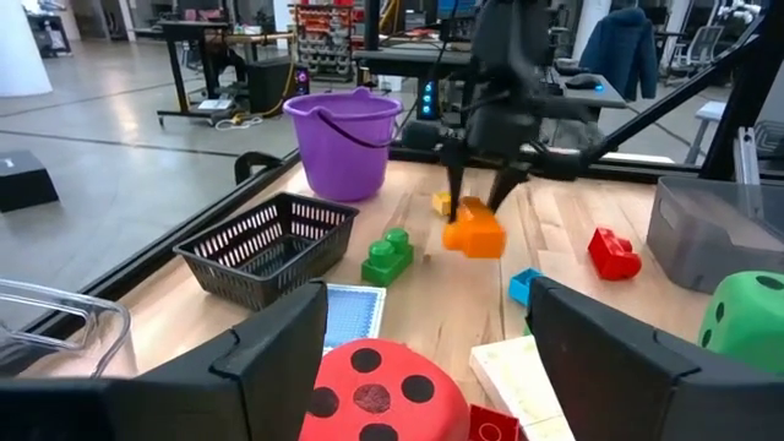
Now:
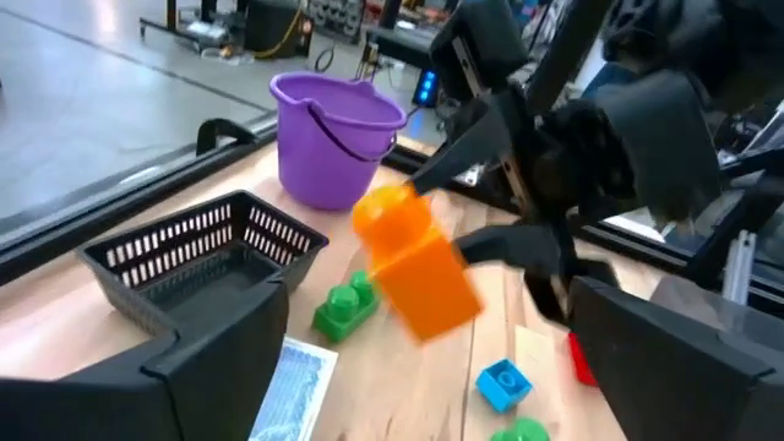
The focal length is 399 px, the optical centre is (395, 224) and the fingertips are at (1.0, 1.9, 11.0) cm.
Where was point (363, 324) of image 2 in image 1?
[403, 271]
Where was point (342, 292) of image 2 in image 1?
[378, 244]
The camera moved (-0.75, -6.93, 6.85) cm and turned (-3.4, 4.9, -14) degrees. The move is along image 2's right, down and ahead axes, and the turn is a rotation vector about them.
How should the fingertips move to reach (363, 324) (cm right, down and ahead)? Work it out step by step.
Match in image 1: (403, 271)
Lens distortion: small
Corrected for the turn = (403, 271) rotated by (3.4, -4.9, 14) degrees = (360, 244)
Disparity in y = 244 − 324 = -80 px
Pixels from centre = 244 − 224 = 20 px
Depth = (focal length × move down − pixels from centre × move ahead) / disparity = (399 × (-6.93) − 20 × 6.85) / (-80) = (-2765.07 − 137) / (-80) = -2902.07 / (-80) = 36.3 cm
Right of the camera = (x − centre x) × depth / focal length = (363 − 395) × 36.3 / 399 = -2.9 cm
Down from the camera = (y − centre y) × depth / focal length = (324 − 224) × 36.3 / 399 = 9.1 cm
Offset = (right, down, depth) − fingertips = (-2.9, 9.1, 36.3) − (1.0, 1.9, 11.0) = (-3.9, 7.2, 25.3) cm
Is that point where the fingertips would close? no
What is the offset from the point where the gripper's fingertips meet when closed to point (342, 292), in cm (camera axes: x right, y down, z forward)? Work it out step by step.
Match in image 1: (378, 244)
Lens distortion: small
Corrected for the turn = (378, 244) rotated by (3.4, -4.9, 14) degrees = (342, 212)
Disparity in y = 212 − 292 = -80 px
Pixels from centre = 212 − 224 = -12 px
Depth = (focal length × move down − pixels from centre × move ahead) / disparity = (399 × (-6.93) − (-12) × 6.85) / (-80) = (-2765.07 − (-82.2)) / (-80) = -2682.87 / (-80) = 33.5 cm
Right of the camera = (x − centre x) × depth / focal length = (342 − 395) × 33.5 / 399 = -4.4 cm
Down from the camera = (y − centre y) × depth / focal length = (292 − 224) × 33.5 / 399 = 5.7 cm
Offset = (right, down, depth) − fingertips = (-4.4, 5.7, 33.5) − (1.0, 1.9, 11.0) = (-5.4, 3.8, 22.5) cm
Is that point where the fingertips would close? no
